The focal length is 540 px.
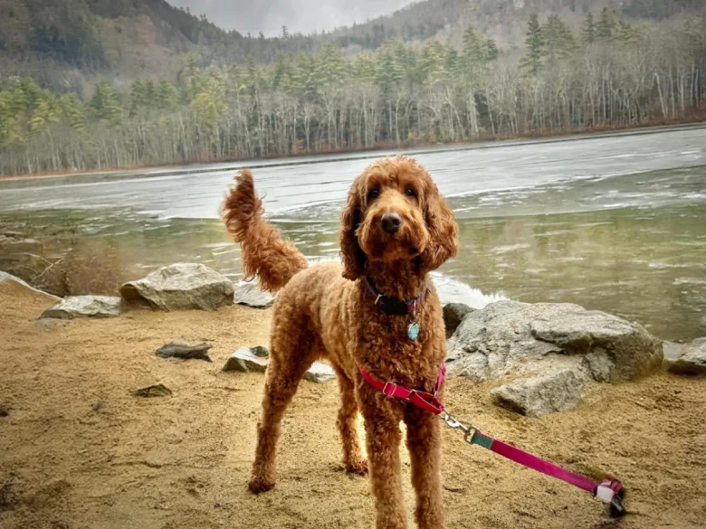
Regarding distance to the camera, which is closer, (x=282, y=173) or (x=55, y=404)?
(x=55, y=404)

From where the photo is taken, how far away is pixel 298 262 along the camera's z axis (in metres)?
3.21

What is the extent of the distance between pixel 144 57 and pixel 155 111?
10.4 feet

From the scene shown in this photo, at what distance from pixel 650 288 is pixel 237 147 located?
33.5 feet

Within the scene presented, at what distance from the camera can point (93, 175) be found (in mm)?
16531

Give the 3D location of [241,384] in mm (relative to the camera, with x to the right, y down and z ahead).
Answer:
(-880, 953, 4319)

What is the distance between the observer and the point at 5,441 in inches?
130

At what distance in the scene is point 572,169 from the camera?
37.6 feet

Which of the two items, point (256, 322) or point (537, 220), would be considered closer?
point (256, 322)

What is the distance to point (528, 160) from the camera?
1298 cm

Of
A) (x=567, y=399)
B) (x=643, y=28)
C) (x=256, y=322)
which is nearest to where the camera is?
(x=567, y=399)

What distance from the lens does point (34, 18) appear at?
1476 centimetres

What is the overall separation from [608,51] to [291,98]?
7.46m

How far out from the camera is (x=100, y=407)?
3847 millimetres

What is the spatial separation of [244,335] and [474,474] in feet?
11.1

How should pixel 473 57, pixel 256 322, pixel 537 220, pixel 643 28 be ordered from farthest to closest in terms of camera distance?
pixel 473 57
pixel 643 28
pixel 537 220
pixel 256 322

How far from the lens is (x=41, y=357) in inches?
192

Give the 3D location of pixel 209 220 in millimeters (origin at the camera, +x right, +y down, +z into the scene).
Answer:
(-3308, -1028, 12674)

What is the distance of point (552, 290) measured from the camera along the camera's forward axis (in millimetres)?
6031

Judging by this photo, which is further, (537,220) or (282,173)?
(282,173)

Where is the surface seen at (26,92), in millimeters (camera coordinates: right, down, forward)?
(-8575, -4532, 14638)

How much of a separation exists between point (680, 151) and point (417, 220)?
34.6 feet

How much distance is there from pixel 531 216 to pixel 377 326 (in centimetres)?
764
